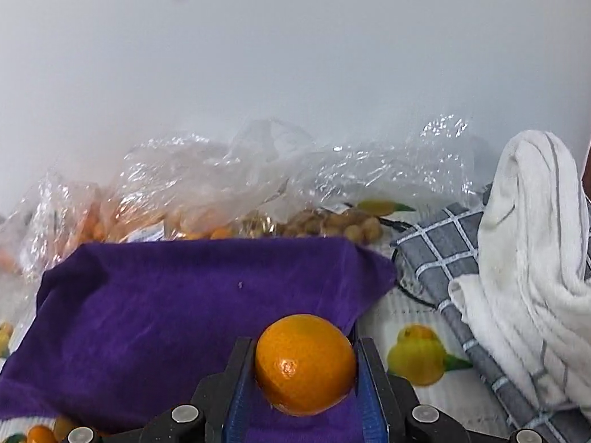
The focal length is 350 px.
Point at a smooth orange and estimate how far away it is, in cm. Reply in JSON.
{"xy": [305, 368], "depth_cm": 10.1}
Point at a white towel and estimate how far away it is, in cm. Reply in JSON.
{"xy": [574, 342], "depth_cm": 19.0}
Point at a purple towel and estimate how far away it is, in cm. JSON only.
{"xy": [128, 327], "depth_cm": 31.9}
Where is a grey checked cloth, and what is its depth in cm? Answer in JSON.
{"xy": [441, 247], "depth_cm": 32.0}
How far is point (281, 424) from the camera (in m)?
0.239
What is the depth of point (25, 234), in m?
0.374
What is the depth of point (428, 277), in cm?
30.2
